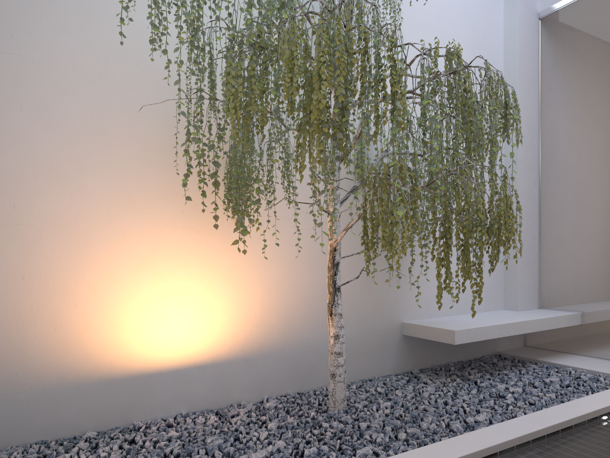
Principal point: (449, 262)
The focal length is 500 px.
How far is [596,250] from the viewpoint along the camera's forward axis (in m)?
4.32

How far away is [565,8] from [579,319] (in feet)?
9.27

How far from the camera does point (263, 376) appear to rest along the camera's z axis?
339 centimetres

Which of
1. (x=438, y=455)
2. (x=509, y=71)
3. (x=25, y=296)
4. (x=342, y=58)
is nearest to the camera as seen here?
(x=342, y=58)

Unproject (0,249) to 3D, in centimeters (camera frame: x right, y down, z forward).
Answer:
(-228, -7, 257)

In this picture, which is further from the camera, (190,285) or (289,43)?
(190,285)

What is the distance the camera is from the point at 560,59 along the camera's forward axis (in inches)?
181

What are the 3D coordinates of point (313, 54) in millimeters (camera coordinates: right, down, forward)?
(-979, -1494, 3597)

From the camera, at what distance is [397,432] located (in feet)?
9.04

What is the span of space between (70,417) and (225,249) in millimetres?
1223

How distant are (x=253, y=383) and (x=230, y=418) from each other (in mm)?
352

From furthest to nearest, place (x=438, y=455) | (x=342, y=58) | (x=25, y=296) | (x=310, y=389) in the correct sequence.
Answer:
(x=310, y=389) → (x=25, y=296) → (x=438, y=455) → (x=342, y=58)

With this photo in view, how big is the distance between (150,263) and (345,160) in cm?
155

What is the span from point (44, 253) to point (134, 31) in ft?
4.43

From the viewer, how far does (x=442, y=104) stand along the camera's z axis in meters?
2.76

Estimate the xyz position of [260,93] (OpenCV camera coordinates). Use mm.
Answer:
(-847, -758, 2242)

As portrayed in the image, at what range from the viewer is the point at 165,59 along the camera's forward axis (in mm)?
3018

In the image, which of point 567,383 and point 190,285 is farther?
point 567,383

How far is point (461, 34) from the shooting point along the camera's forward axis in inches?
175

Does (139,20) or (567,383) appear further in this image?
(567,383)

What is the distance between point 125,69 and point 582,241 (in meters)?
3.56

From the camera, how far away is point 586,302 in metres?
4.41

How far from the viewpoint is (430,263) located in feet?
14.0
